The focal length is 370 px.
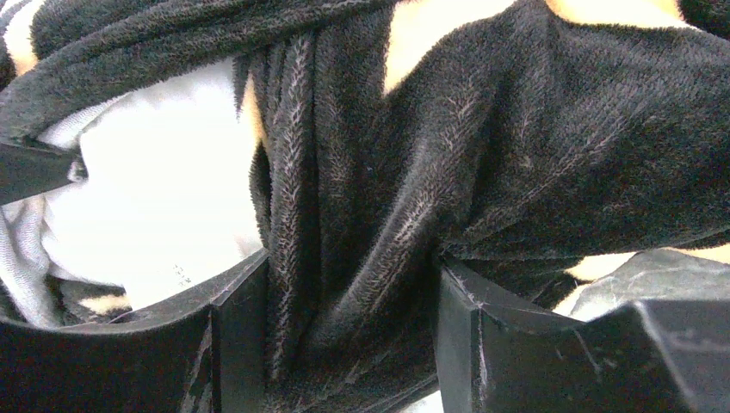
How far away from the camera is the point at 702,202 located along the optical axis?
0.12 metres

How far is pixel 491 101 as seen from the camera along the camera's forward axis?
111mm

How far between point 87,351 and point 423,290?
3.56 inches

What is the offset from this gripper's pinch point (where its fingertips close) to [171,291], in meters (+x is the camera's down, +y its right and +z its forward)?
(0.016, -0.075, 0.001)

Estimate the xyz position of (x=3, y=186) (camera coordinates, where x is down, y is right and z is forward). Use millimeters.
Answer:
(-7, -143, 144)

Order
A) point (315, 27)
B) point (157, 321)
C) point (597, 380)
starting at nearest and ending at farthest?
point (597, 380) < point (157, 321) < point (315, 27)

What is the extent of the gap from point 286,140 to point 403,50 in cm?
4.6

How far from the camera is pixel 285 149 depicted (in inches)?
4.46

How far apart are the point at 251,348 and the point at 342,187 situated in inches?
2.09

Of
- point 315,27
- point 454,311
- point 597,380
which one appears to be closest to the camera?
point 597,380

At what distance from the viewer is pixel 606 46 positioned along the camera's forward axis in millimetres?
120

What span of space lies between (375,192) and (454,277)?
36 millimetres

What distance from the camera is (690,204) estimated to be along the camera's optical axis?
120mm

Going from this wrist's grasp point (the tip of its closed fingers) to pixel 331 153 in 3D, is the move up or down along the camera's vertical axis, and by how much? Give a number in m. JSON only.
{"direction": "up", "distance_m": 0.034}

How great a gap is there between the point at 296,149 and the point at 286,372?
0.224 ft

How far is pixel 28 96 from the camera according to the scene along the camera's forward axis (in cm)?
12.8

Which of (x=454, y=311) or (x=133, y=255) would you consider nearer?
(x=454, y=311)

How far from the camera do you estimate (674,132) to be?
113mm

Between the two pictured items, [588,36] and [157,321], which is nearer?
[157,321]

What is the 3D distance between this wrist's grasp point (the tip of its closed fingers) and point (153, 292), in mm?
86

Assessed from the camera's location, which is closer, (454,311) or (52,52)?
(454,311)

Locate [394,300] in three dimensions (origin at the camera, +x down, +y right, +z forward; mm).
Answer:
(29, 7, 113)

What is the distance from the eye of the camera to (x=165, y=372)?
0.06 metres

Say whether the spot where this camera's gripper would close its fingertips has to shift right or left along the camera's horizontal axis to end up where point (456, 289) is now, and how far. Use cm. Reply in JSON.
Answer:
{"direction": "right", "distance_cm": 2.7}

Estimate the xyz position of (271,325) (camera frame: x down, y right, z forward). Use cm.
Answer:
(3.8, -3.1, 11.7)

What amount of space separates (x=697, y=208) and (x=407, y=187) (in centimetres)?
9.7

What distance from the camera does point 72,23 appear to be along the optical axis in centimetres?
13.2
